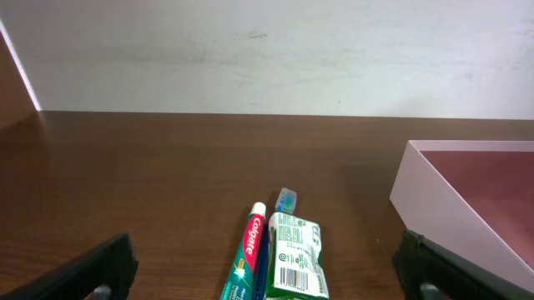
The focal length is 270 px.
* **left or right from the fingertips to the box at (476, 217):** right
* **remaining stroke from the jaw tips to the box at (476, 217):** 0.11 meters
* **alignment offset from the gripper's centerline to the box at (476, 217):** 0.17 meters right / 0.08 meters down
